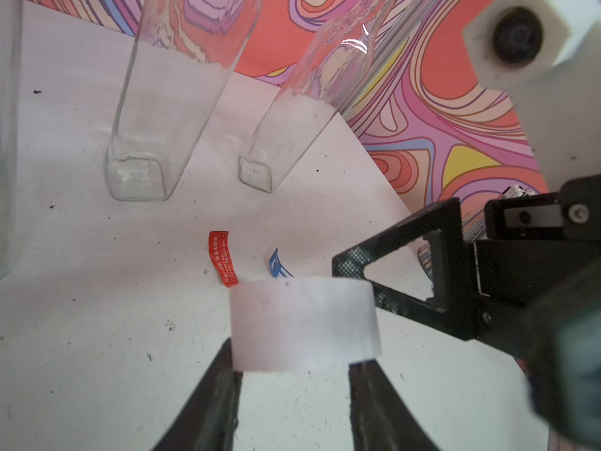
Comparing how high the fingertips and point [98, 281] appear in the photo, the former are lower.
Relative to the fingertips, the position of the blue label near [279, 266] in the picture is higher.
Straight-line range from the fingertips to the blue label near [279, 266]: 0.22 m.
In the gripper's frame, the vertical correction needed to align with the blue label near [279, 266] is 0.12 m down.
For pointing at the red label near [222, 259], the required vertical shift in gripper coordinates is down.
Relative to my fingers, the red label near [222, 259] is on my left.
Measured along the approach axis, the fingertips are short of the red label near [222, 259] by 0.16 m.
